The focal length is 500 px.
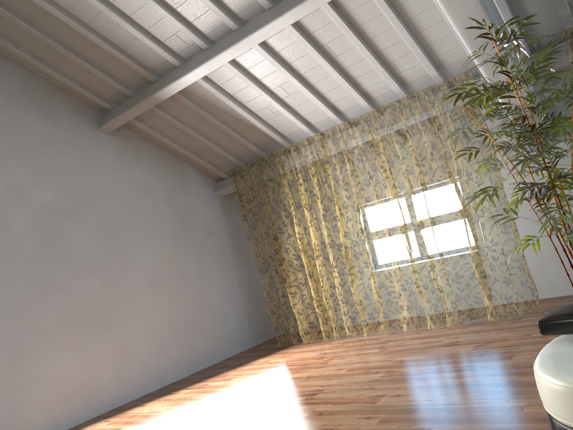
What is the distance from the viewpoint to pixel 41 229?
5278 millimetres

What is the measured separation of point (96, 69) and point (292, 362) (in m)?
3.92

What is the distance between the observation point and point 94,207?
5848 mm

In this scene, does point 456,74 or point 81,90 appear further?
point 81,90

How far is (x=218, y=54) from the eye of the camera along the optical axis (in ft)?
16.1

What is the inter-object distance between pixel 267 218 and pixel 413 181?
233 inches

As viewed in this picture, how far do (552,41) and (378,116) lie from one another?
355 inches

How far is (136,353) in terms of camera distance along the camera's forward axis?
228 inches

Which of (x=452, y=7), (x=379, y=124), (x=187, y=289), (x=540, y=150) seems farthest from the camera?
(x=379, y=124)

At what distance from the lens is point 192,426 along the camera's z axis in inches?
158

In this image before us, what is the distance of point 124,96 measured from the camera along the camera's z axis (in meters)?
5.97

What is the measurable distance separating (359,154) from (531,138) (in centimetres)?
1108

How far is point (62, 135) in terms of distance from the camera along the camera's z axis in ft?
18.9

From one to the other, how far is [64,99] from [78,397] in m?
3.38

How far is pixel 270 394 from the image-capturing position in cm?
440

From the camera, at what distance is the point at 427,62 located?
16.9 feet

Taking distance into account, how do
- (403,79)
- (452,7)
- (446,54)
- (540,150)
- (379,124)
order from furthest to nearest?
(379,124) > (403,79) > (446,54) > (452,7) > (540,150)

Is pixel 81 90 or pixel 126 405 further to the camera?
pixel 81 90

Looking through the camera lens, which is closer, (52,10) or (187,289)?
(52,10)

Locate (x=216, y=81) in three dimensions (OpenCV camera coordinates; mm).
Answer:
(-800, -1521, 5655)

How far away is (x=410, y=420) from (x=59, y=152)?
470cm

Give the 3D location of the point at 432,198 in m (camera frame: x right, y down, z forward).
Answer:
(3.89, -0.44, 13.20)

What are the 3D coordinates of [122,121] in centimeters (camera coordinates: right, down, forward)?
(-197, -112, 598)
